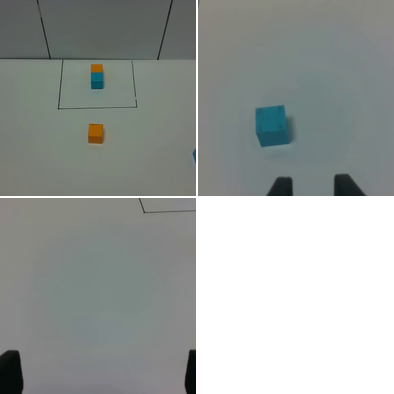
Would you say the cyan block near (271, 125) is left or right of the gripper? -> Going by the photo, left.
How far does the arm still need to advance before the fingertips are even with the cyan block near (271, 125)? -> The cyan block near (271, 125) is 18.1 cm ahead.
